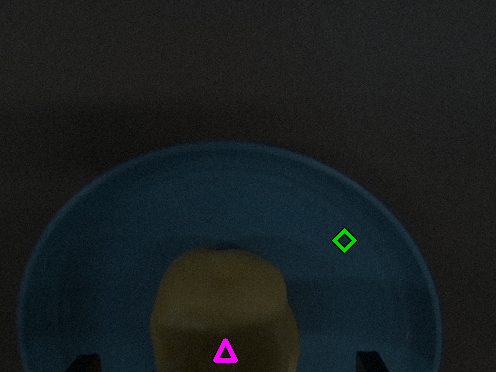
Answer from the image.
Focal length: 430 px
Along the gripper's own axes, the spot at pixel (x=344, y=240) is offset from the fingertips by 0.053 meters right, 0.038 meters up and 0.051 meters forward.
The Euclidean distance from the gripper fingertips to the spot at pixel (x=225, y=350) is 0.016 meters.
